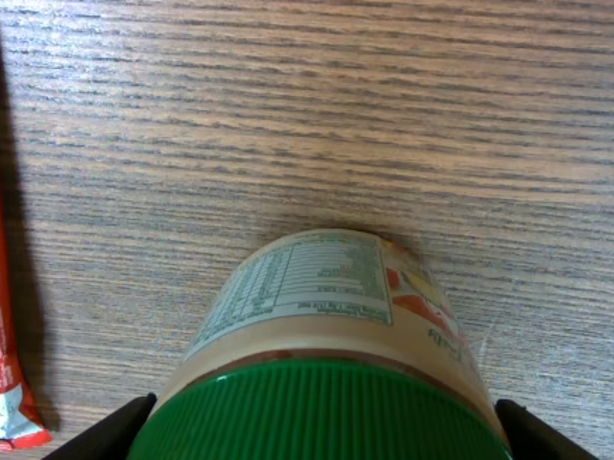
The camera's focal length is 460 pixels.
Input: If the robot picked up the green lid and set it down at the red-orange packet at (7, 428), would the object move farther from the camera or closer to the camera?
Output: farther
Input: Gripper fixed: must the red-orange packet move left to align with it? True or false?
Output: false
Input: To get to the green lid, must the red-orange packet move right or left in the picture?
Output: right
